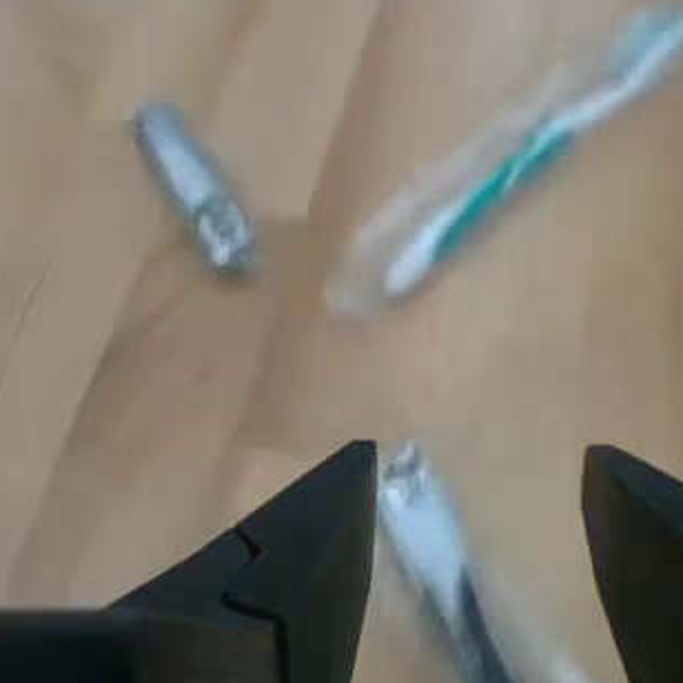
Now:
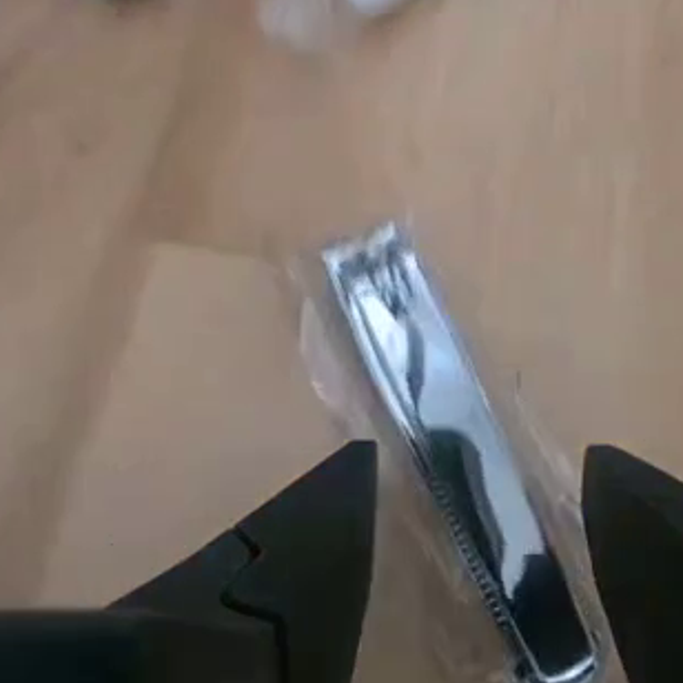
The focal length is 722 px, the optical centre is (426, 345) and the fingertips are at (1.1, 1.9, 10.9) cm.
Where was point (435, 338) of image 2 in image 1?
[440, 524]
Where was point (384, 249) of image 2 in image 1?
[405, 464]
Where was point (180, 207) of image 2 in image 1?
[269, 423]
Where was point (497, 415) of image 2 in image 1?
[482, 582]
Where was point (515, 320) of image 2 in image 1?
[496, 519]
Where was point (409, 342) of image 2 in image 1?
[421, 527]
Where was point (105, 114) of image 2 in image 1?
[217, 358]
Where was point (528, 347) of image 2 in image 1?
[506, 537]
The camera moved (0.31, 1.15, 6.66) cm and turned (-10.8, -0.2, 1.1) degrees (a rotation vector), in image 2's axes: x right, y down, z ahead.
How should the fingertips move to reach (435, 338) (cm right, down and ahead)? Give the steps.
Same point in image 1: (440, 524)
Lens distortion: small
Corrected for the turn = (440, 524) rotated by (10.8, 0.2, -1.1) degrees = (444, 384)
Disparity in y = 384 − 338 = 46 px
Pixels from centre = 384 − 345 = 39 px
Depth = (focal length × move down − pixels from centre × move ahead) ÷ disparity = (722 × 1.15 − 39 × 6.66) ÷ 46 = (830.3 − 259.74) ÷ 46 = 570.56 ÷ 46 = 12.4 cm
Right of the camera = (x − centre x) × depth ÷ focal length = (435 − 426) × 12.4 ÷ 722 = 0.2 cm
Down from the camera = (y − centre y) × depth ÷ focal length = (338 − 345) × 12.4 ÷ 722 = -0.1 cm
From the fingertips = (right, down, depth) − fingertips = (0.2, -0.1, 12.4) − (1.1, 1.9, 10.9) = (-0.9, -2.0, 1.5) cm
Would closing now pinch that exact spot? no
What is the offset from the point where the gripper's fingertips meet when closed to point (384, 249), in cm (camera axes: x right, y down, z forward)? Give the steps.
Same point in image 1: (405, 464)
Lens distortion: small
Corrected for the turn = (405, 464) rotated by (10.8, 0.2, -1.1) degrees = (409, 327)
Disparity in y = 327 − 249 = 78 px
Pixels from centre = 327 − 345 = -18 px
Depth = (focal length × move down − pixels from centre × move ahead) ÷ disparity = (722 × 1.15 − (-18) × 6.66) ÷ 78 = (830.3 − (-119.88)) ÷ 78 = 950.18 ÷ 78 = 12.2 cm
Right of the camera = (x − centre x) × depth ÷ focal length = (384 − 426) × 12.2 ÷ 722 = -0.7 cm
Down from the camera = (y − centre y) × depth ÷ focal length = (249 − 345) × 12.2 ÷ 722 = -1.6 cm
From the fingertips = (right, down, depth) − fingertips = (-0.7, -1.6, 12.2) − (1.1, 1.9, 10.9) = (-1.8, -3.5, 1.3) cm
Would closing now pinch that exact spot? no
